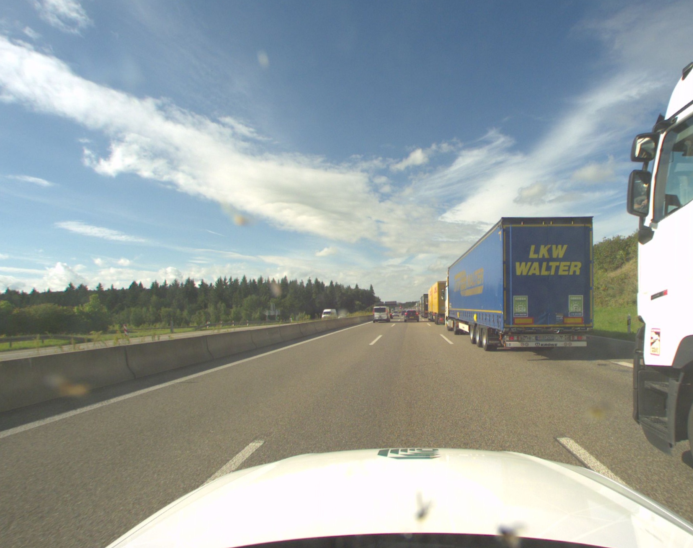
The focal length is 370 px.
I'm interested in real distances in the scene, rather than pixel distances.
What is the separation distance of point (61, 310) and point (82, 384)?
1919 inches

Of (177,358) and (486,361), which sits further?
(177,358)

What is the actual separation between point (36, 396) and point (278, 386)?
409 centimetres

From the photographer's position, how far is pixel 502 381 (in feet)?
23.1

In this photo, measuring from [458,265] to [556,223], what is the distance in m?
9.44

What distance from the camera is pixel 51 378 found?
25.8 feet

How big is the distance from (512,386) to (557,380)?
1.19 meters

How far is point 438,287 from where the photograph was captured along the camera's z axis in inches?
1280

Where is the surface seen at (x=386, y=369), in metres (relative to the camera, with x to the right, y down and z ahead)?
(1.09, 2.44, 9.41)

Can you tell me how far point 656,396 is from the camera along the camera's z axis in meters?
3.06

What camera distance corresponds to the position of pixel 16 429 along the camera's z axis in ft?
19.3

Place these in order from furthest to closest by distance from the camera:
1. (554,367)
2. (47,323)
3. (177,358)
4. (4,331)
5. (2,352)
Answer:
1. (47,323)
2. (4,331)
3. (2,352)
4. (177,358)
5. (554,367)

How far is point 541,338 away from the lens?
974 cm

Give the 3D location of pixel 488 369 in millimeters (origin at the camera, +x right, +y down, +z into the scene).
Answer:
(3468, 2291, 8416)

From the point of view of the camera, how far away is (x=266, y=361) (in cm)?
1207

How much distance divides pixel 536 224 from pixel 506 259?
1.24 meters

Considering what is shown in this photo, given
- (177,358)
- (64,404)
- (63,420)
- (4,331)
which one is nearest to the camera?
(63,420)

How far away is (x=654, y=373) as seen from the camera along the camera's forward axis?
3.13 meters

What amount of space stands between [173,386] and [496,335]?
9.36 m

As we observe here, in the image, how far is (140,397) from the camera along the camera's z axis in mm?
7695

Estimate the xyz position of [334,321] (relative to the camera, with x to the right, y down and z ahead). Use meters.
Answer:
(-0.79, 4.24, 33.44)

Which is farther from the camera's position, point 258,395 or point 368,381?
point 368,381

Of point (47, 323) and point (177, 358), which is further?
point (47, 323)
